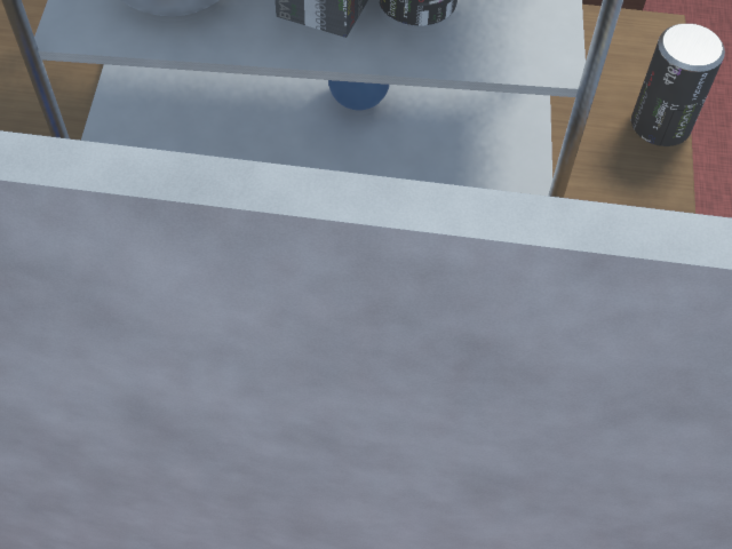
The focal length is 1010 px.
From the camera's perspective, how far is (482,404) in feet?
1.344

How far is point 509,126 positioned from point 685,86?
7.29 inches

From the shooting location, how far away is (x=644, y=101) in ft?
3.464

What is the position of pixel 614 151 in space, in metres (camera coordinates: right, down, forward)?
(0.268, -0.132, 1.082)

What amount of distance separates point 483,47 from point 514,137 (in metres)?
0.182

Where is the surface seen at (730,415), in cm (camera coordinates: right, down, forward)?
(14.1, 5.5, 38.9)

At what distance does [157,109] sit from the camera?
1088 millimetres

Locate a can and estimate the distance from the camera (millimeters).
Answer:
[677, 84], 1005 millimeters

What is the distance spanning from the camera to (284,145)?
1.064m

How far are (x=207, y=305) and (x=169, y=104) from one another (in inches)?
29.98

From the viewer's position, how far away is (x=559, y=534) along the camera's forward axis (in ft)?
1.713

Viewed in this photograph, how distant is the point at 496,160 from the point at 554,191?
0.279 ft

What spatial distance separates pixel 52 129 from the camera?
97.8cm

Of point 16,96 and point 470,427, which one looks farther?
point 16,96

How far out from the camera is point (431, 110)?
3.593ft

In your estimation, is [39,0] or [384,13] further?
[39,0]

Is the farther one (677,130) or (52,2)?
(677,130)

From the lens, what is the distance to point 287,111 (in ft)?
3.577
